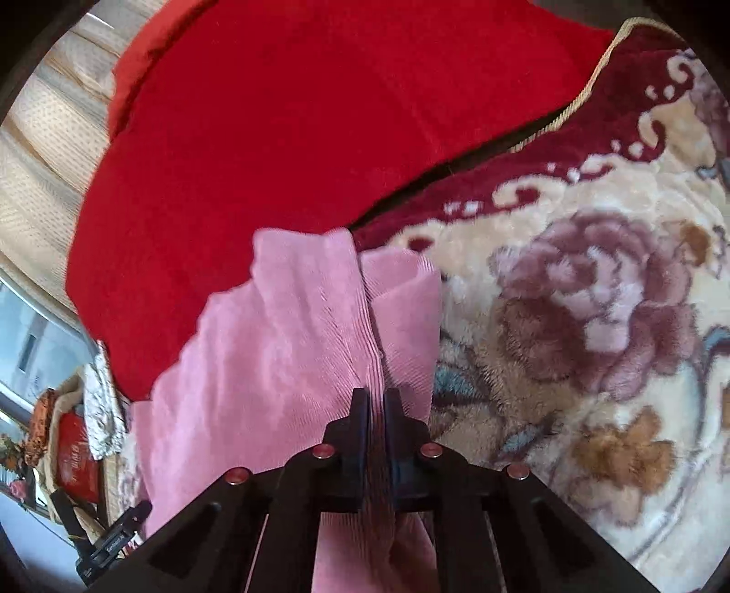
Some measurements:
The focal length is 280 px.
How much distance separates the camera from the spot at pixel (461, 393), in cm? about 14.4 centimeters
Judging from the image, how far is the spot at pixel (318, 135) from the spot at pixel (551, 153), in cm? about 25.2 centimeters
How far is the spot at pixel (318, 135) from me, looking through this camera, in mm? about 268 millimeters
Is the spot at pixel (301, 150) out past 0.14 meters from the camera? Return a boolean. true
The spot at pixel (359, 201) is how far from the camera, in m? about 0.290 meters
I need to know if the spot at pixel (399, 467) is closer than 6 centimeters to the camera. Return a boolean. false
